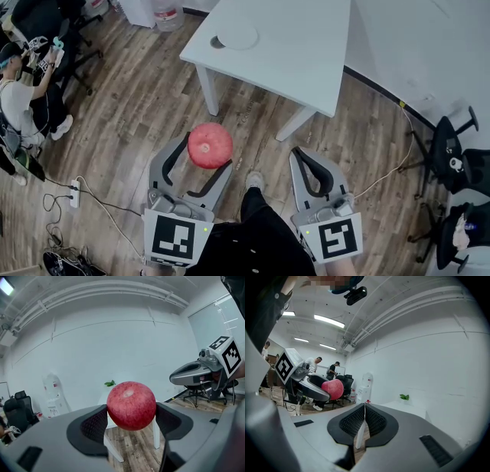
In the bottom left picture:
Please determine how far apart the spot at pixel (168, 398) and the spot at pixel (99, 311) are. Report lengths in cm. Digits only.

264.5

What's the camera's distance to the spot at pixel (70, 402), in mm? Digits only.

1232

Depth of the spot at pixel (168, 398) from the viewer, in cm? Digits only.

147.0

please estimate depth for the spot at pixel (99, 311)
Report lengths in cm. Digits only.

117.0

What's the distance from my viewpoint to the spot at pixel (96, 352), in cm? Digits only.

123.9

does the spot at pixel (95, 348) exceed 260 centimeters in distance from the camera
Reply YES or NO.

NO

